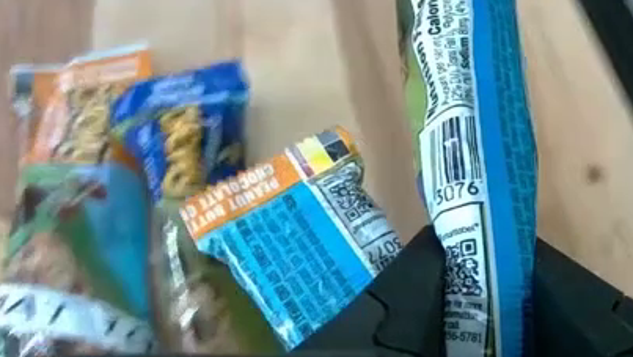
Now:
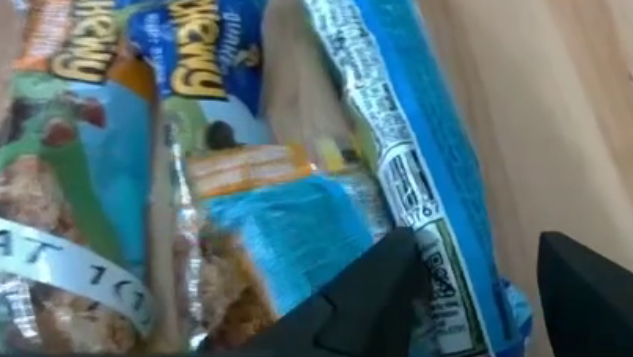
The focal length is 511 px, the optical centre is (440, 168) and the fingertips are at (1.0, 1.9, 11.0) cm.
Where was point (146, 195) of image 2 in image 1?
[148, 258]
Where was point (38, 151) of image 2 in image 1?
[51, 228]
